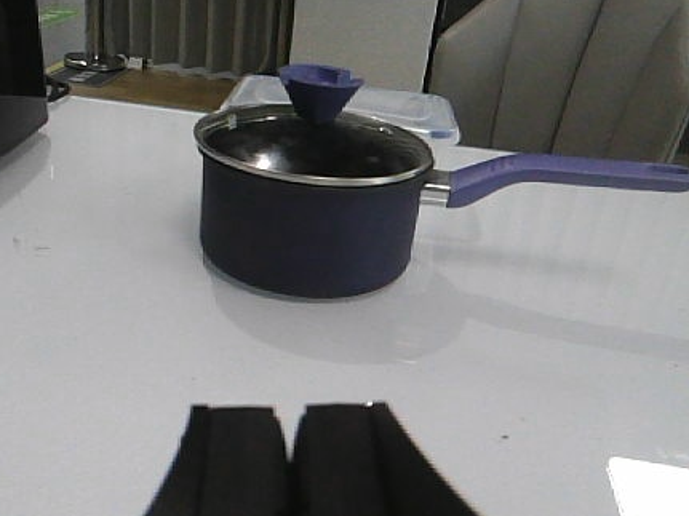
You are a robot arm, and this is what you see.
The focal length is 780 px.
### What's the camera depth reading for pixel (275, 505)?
approx. 89mm

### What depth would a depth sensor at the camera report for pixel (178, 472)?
approx. 94mm

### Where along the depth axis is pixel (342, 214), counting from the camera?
approx. 510mm

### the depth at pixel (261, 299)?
approx. 534mm

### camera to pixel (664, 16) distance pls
approx. 1341mm

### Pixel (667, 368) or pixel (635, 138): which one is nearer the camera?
pixel (667, 368)

